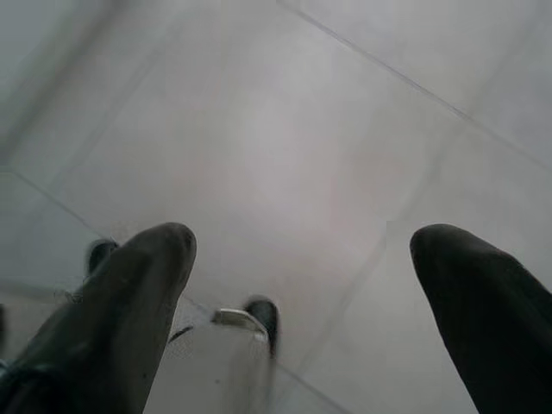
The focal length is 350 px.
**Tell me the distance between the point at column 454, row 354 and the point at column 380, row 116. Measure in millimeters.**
Roughly 599 millimeters

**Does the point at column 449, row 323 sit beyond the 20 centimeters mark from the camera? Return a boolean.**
False

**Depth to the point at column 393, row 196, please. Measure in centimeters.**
Roughly 61.4 centimeters

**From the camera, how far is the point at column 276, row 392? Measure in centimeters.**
Roughly 58.5 centimeters

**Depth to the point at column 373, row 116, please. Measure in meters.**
Roughly 0.630 meters

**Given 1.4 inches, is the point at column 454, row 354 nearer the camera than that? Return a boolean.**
False

